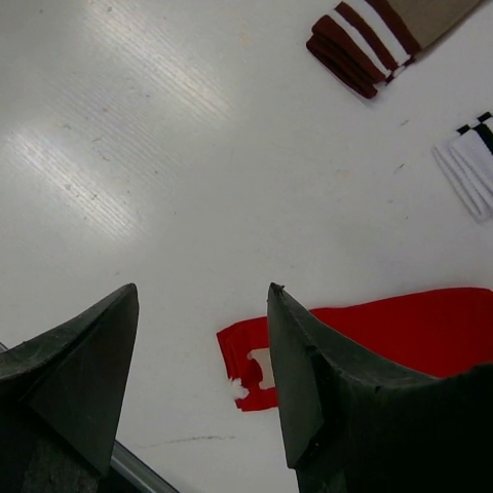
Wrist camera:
Question: Suppose the striped cuff seen at x=364, y=41 and the red sock seen at x=439, y=333 switched positions. On which side of the striped cuff seen at x=364, y=41 would the red sock seen at x=439, y=333 then be, right or left?
Answer: Left.

Question: Facing the same way as the lens, would the striped cuff seen at x=364, y=41 be off to your right or left?
Answer: Right.

Question: Would the red sock seen at x=439, y=333 have to move rightward in the picture to reach its centre?
Answer: No.

